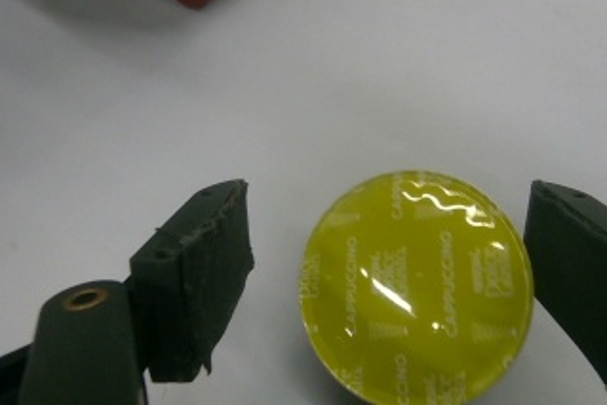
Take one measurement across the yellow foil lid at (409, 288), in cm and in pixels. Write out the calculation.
Physical size ~ 5.2 cm
Opposite edges: (299, 288), (531, 288)
Apparent size = 531 - 299 = 232 px
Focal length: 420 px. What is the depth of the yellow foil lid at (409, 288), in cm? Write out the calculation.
Distance = focal length * physical size / apparent size = 420 * 5.2 / 232 = 9.4 cm
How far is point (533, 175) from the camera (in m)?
0.151
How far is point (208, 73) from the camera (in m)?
0.167
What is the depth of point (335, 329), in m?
0.094
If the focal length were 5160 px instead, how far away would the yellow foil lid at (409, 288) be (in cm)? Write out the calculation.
Distance = focal length * physical size / apparent size = 5160 * 5.2 / 232 = 115.7 cm
